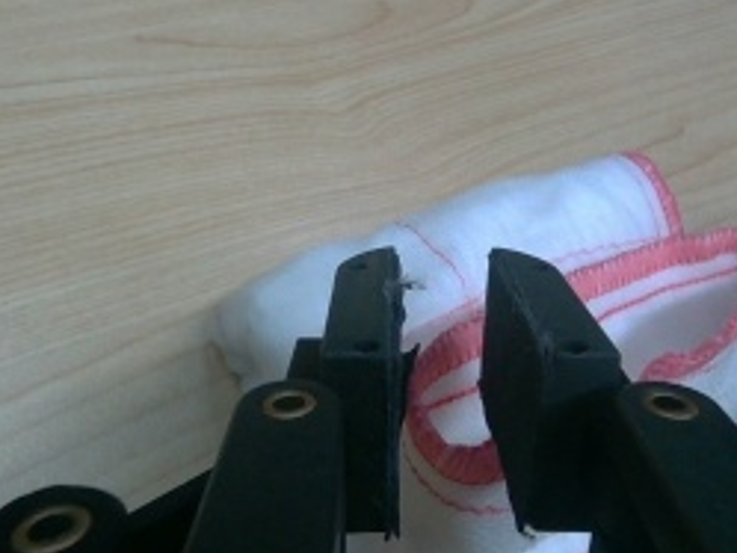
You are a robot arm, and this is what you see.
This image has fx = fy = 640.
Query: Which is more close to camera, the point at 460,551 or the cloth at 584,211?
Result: The point at 460,551 is the nearer one.
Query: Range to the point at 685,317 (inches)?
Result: Its depth is about 5.9 inches.
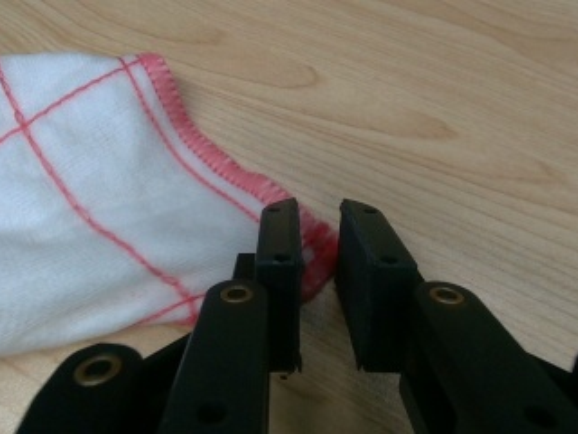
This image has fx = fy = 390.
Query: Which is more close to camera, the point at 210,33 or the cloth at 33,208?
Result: The cloth at 33,208 is the nearer one.
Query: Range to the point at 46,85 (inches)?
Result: Its depth is about 5.1 inches.
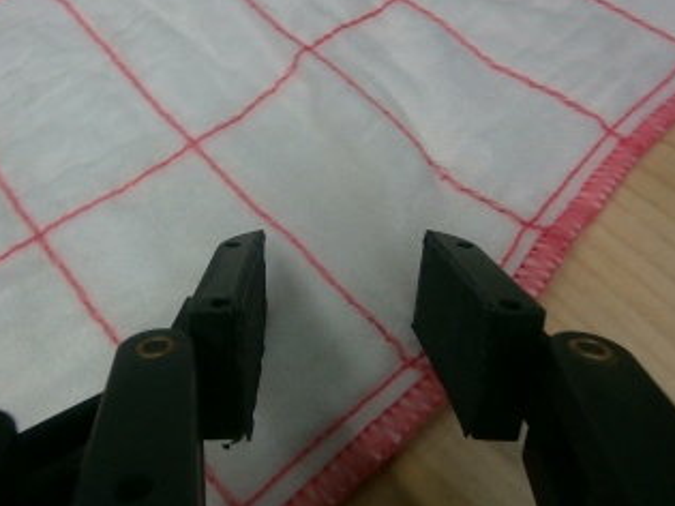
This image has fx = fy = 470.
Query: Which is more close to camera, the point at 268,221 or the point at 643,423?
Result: The point at 643,423 is the nearer one.
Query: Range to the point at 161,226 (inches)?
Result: Its depth is about 5.5 inches.
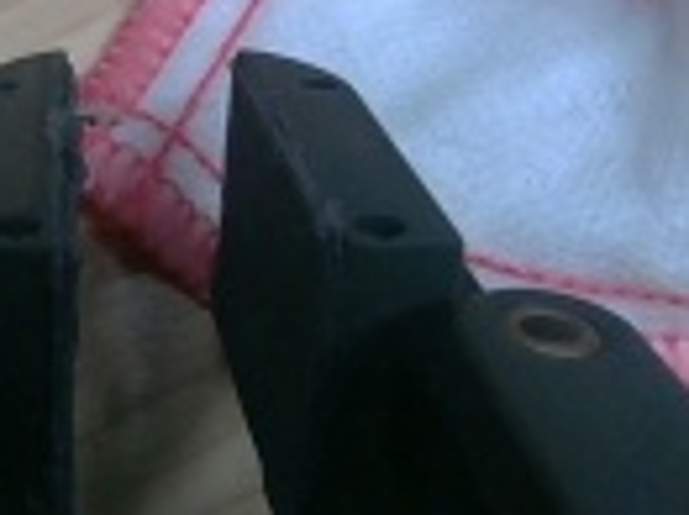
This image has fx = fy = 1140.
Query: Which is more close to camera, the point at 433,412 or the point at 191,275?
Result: The point at 433,412 is the nearer one.
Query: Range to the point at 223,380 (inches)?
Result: Its depth is about 4.3 inches.
